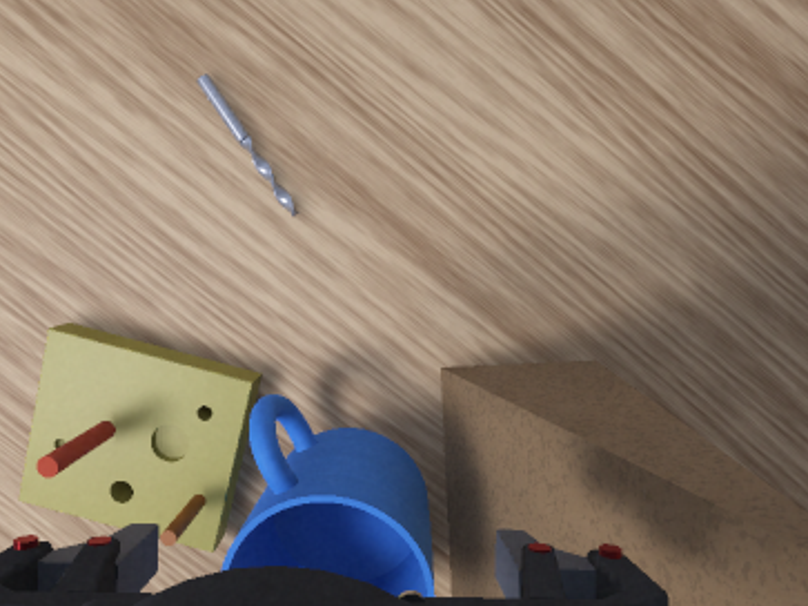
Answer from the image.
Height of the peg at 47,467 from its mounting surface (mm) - 45 mm
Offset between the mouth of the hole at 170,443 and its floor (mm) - 5 mm
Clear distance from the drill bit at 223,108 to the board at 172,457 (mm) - 74 mm
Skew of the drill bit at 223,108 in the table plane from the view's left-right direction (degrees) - 56 degrees
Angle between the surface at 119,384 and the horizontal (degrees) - 0 degrees
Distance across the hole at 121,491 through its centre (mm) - 11 mm
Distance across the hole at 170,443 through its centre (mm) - 18 mm
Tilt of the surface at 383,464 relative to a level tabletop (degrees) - 89 degrees
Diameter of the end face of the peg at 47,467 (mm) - 8 mm
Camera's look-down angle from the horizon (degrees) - 83 degrees
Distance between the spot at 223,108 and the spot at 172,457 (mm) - 158 mm
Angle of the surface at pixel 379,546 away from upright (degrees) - 90 degrees
